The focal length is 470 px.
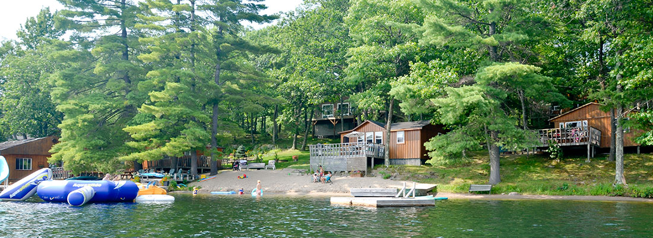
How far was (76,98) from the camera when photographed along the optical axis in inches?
1610

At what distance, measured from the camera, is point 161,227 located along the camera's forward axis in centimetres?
1591

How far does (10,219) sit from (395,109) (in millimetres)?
37720

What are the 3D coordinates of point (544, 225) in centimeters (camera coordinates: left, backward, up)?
(-732, -1591, -357)

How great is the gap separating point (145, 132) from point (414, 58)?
21840mm

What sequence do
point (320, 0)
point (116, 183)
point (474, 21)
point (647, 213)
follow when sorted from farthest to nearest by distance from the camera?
point (320, 0) > point (474, 21) > point (116, 183) > point (647, 213)

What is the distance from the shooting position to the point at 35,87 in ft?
170

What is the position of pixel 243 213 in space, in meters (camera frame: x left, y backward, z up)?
(3.51, -20.11, -4.02)

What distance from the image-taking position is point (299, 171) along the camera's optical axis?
39.3m

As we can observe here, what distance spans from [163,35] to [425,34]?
21.9 m

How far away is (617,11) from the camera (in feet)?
87.6

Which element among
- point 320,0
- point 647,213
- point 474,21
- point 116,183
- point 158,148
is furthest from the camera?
point 320,0

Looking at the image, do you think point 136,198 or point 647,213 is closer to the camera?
point 647,213

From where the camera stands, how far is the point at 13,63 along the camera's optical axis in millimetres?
51844

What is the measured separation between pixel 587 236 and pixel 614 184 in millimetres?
15574

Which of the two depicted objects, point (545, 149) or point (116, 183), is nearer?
point (116, 183)

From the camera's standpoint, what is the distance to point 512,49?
31.0 meters

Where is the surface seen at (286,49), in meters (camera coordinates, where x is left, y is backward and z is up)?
(4.16, -49.22, 7.24)

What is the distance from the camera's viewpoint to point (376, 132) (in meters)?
39.8

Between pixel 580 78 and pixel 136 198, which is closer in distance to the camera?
pixel 136 198

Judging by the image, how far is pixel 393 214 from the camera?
19.4m

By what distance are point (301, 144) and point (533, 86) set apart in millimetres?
33090

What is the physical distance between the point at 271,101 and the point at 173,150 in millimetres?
9203
